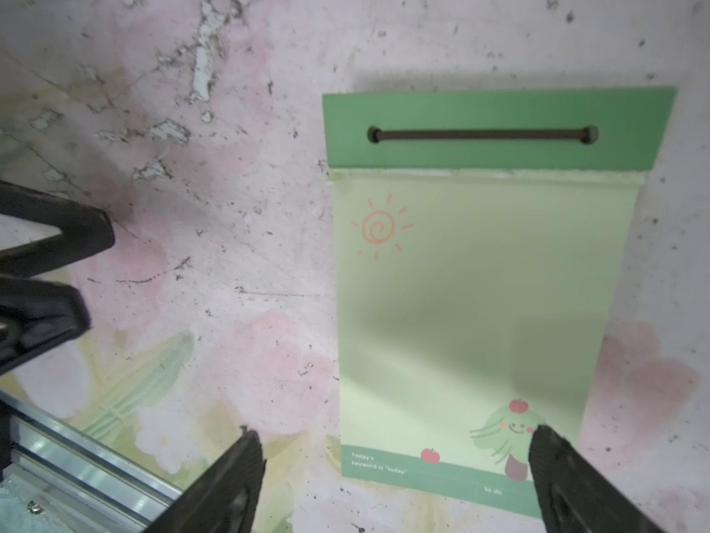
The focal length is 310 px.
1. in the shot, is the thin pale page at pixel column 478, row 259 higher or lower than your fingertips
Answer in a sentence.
The thin pale page at pixel column 478, row 259 is higher in the shot.
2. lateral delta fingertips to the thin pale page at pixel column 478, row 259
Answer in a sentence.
The lateral shift required before the jaws line up with the thin pale page is 2.7 cm to the right.
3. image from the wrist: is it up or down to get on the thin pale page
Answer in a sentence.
To line up on the thin pale page, the camera view shows the gripper should go up.
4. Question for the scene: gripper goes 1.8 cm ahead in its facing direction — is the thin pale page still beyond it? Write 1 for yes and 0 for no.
1
